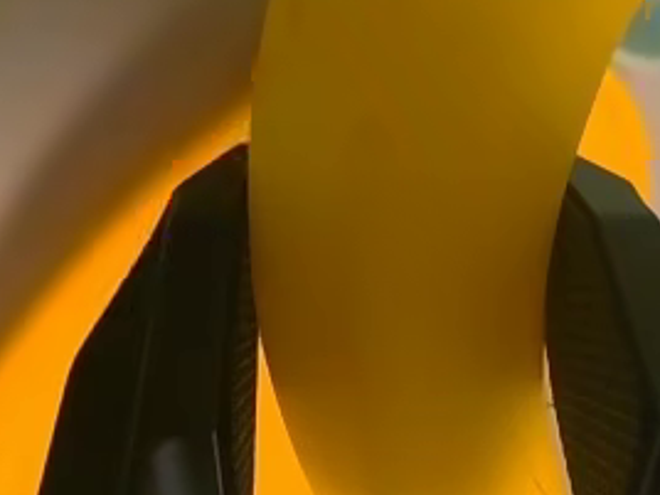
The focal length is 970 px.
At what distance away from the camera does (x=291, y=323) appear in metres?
0.106

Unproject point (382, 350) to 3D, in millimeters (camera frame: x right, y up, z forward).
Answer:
(6, -11, 104)

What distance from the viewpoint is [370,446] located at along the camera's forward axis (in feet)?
0.365

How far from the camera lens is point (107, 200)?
0.157m

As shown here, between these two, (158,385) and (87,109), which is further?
(87,109)

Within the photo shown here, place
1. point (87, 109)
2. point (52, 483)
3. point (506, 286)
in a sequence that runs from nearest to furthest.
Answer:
1. point (52, 483)
2. point (506, 286)
3. point (87, 109)

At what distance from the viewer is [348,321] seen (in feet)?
0.336

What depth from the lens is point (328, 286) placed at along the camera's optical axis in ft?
0.332

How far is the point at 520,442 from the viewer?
0.116 m

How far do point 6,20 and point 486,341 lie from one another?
0.264 feet

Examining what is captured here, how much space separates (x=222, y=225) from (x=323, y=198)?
1.3cm

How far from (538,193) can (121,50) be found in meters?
0.077

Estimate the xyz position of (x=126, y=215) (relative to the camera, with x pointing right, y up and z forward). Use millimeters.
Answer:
(-33, 5, 159)

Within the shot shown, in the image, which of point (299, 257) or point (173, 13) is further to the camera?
point (173, 13)

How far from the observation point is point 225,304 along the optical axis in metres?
0.094

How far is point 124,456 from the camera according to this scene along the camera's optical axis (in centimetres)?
7.9

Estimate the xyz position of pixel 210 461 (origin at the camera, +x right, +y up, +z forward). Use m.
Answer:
(-0.010, -0.017, 0.083)

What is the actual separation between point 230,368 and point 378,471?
0.031 metres

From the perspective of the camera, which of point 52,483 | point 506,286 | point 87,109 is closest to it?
point 52,483

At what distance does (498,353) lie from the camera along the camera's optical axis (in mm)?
108

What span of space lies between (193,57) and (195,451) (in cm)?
9.0

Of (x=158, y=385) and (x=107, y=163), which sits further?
(x=107, y=163)
